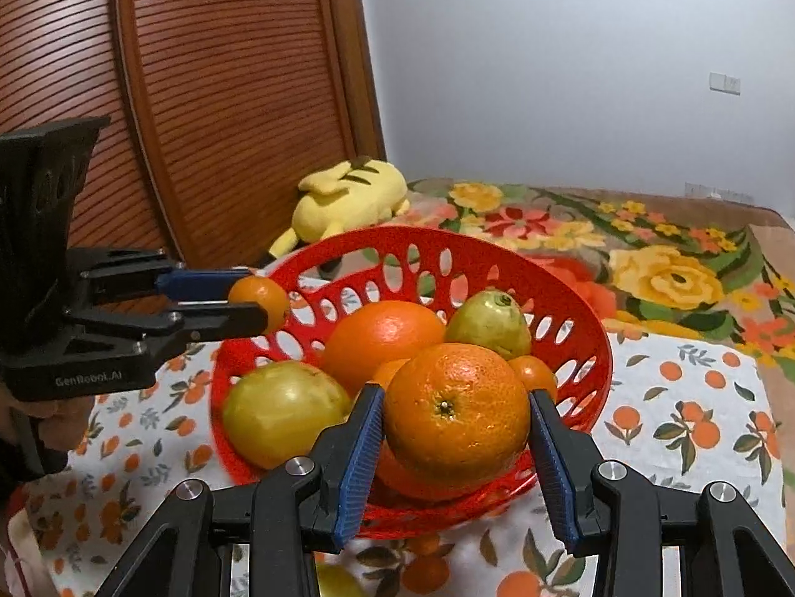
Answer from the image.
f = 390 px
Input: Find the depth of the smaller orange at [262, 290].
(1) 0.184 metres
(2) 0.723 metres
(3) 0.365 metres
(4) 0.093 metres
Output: 1
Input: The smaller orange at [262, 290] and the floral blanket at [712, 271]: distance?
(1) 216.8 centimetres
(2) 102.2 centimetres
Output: 2
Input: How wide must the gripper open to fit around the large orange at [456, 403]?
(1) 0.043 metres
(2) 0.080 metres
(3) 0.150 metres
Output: 1
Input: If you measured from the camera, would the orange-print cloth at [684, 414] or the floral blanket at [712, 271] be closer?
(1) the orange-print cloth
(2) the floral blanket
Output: 1
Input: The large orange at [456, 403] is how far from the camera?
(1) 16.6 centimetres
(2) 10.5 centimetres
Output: 2
